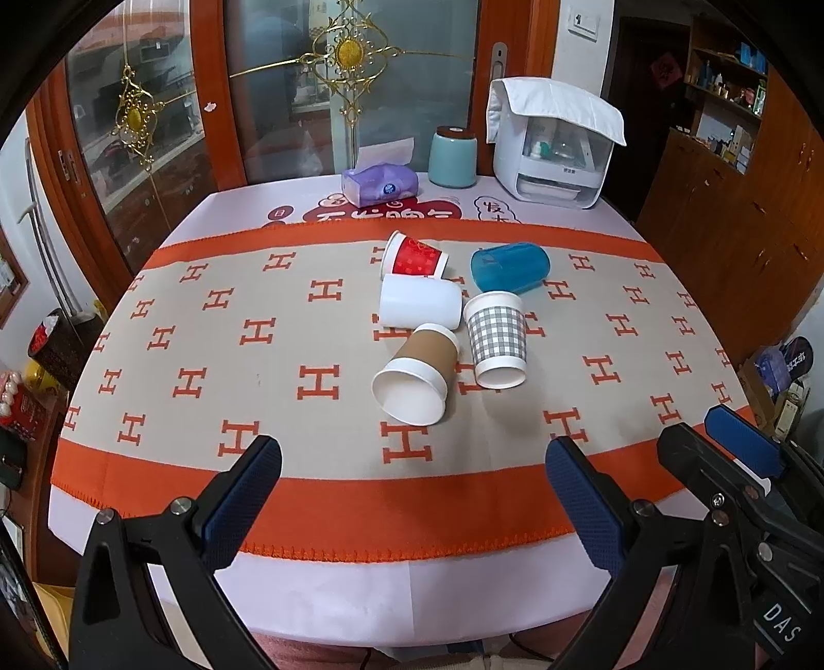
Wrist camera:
If pixels are streamed from the bottom row upward, does the purple tissue pack at (378, 183) arrive before the white cup at (419, 308)?
No
Pick the item nearer the photo's right edge: the purple tissue pack at (378, 183) or the blue plastic cup at (510, 266)?
The blue plastic cup
If the grey checked cup at (497, 337) and the purple tissue pack at (378, 183) were slid sideways until both sat on one line of sight from the camera, which would be hidden behind the other, the grey checked cup at (497, 337) or the purple tissue pack at (378, 183)?
The purple tissue pack
